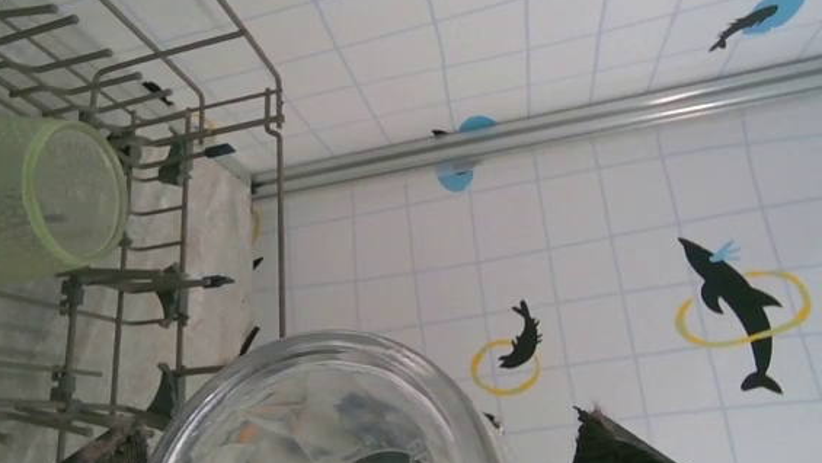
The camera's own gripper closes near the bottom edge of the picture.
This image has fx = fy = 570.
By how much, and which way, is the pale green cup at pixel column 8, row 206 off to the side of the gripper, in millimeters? left by 124 millimeters
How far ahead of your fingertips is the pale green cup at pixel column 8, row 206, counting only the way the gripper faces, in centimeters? roughly 11.4 centimeters
